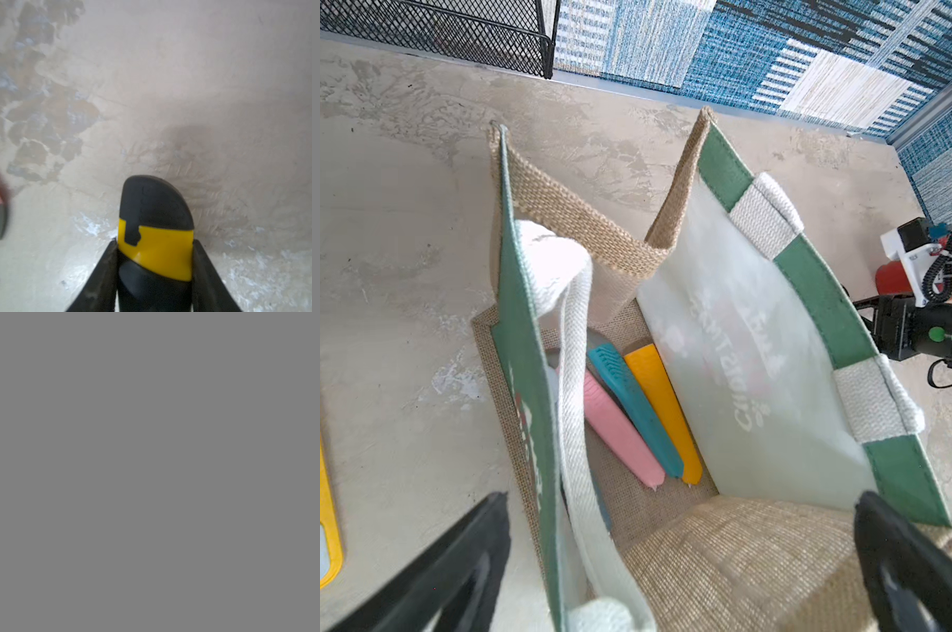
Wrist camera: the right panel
- Seen from the camera, which is farther off, the surface at [370, 199] or the surface at [928, 62]?
- The surface at [928, 62]
- I'd like to know the distance between the surface at [843, 488] and the surface at [928, 62]. (Unit: cm)
- 77.4 cm
- what's the real distance the surface at [780, 315] to the surface at [802, 366]
(Unit: cm)
- 3.4 cm
- Which of these two is further from the camera: the surface at [802, 366], the surface at [448, 228]?
- The surface at [448, 228]
- depth of the surface at [780, 315]
(Unit: cm)
- 22.3 cm
